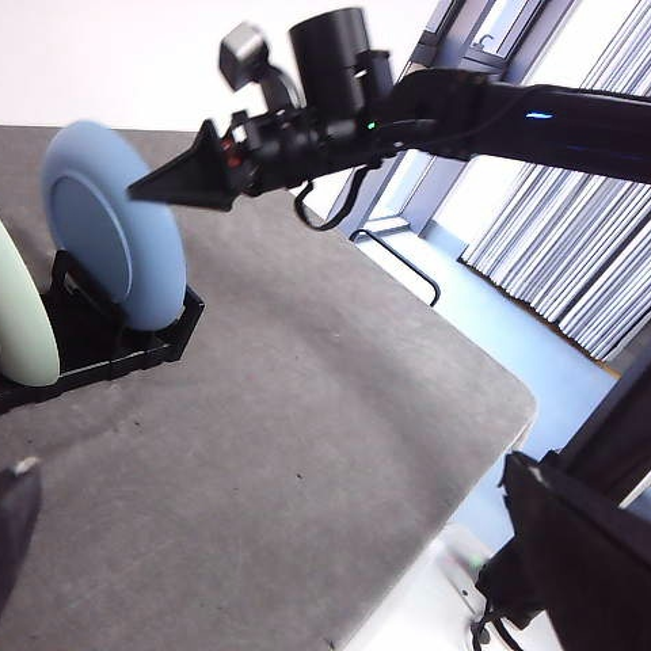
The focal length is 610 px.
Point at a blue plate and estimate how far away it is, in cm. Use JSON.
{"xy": [125, 240], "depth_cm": 49.4}
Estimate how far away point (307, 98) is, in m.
0.470
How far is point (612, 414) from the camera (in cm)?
46.7
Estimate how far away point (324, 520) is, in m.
0.576
